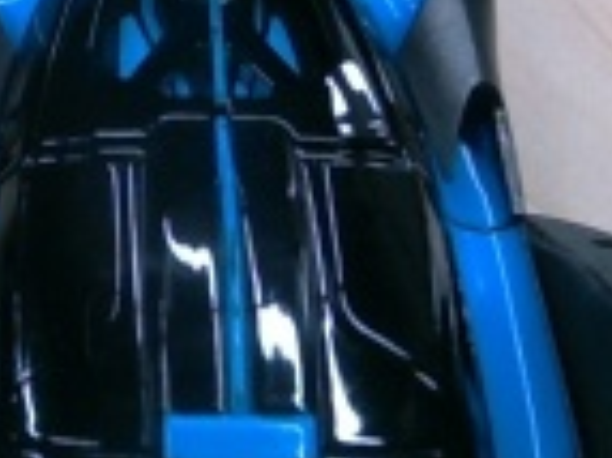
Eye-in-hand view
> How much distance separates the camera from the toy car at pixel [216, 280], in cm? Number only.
7.2
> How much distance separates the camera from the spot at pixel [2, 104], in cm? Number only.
8.0
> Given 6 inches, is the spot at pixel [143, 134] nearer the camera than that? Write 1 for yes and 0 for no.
1
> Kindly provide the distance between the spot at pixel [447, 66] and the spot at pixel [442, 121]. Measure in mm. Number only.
6
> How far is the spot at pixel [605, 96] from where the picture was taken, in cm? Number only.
13.8
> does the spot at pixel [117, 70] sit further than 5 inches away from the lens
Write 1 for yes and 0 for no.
0
